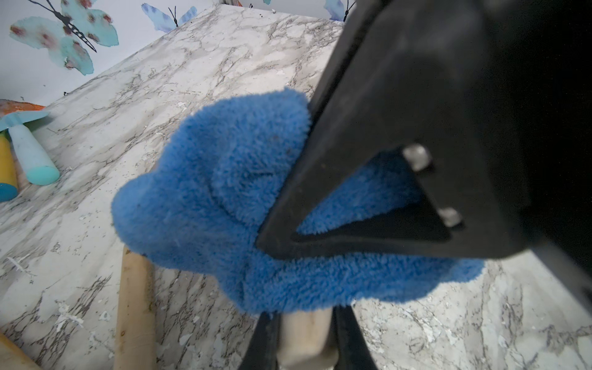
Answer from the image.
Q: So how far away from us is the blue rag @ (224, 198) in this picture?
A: Roughly 5.9 cm.
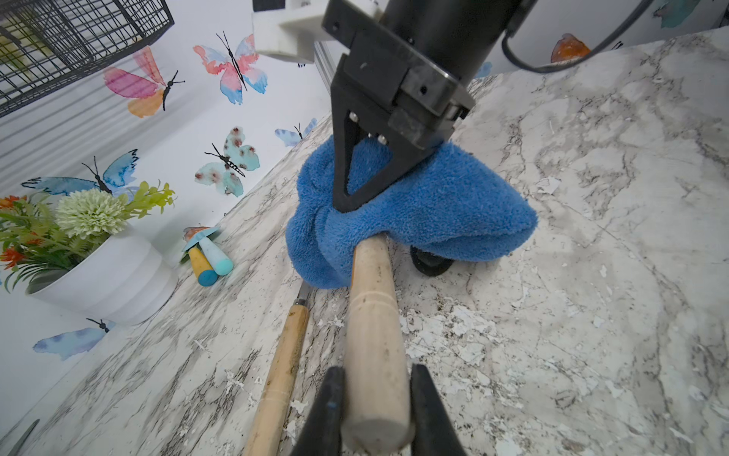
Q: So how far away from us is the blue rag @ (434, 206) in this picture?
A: Roughly 14.1 cm.
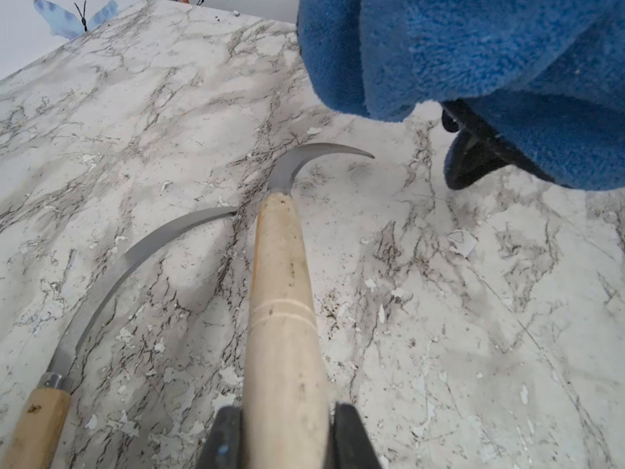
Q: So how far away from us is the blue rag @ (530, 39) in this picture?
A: Roughly 11.7 cm.
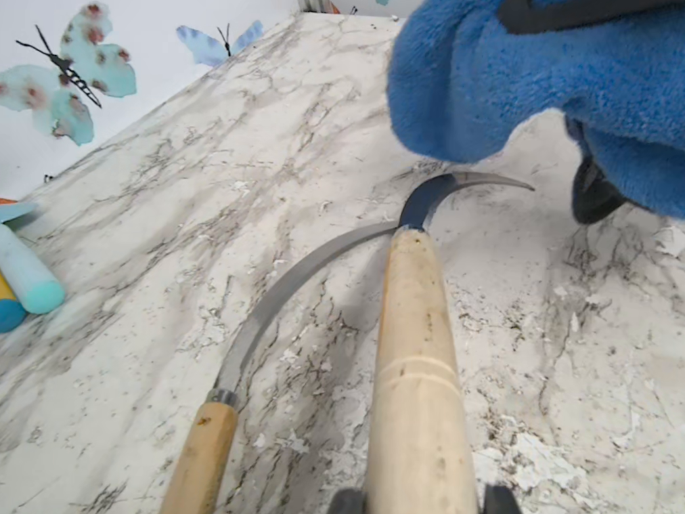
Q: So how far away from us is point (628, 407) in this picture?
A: Roughly 20.8 cm.
